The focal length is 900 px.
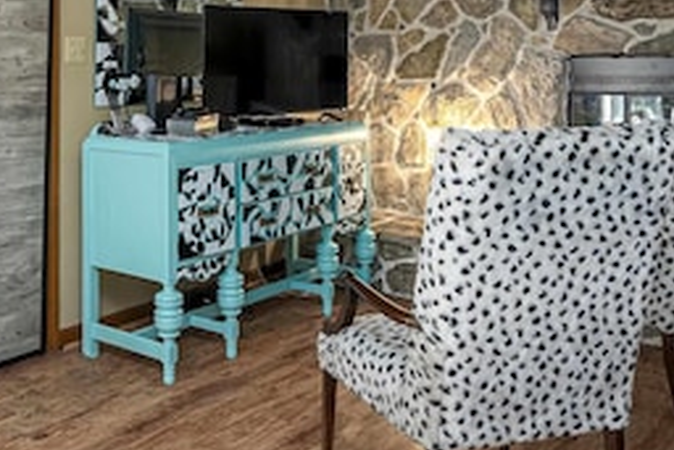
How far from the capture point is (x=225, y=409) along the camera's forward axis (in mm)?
3184

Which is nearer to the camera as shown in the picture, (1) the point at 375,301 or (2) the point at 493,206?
(2) the point at 493,206

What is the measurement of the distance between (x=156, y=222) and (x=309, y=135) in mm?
969

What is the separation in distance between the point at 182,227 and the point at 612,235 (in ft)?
5.83

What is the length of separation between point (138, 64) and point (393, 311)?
2.00 meters

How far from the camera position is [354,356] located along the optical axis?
95.1 inches

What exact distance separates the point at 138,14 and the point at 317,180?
1121 millimetres

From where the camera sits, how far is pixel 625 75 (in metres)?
4.37

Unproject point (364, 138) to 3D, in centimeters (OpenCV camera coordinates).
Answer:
(12, -44, 456)

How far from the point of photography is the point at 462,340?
6.72 feet

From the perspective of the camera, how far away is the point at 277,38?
4.26 m

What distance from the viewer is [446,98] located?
4.85 metres

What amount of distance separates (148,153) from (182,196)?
0.69 ft

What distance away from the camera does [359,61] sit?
512 centimetres

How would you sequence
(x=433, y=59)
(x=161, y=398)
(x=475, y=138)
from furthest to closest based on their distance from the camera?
(x=433, y=59)
(x=161, y=398)
(x=475, y=138)

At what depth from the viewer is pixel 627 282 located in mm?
2178

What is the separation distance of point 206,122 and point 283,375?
1144 millimetres

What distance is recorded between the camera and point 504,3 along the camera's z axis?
462cm

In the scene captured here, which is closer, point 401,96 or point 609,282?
point 609,282

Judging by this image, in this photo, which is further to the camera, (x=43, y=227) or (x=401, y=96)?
(x=401, y=96)

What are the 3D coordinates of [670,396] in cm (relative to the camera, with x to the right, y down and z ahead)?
(118, 61, 349)

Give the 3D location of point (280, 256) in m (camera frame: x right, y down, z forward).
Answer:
(-0.32, 0.17, 4.87)

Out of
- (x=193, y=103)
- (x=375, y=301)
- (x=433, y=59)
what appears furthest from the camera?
(x=433, y=59)
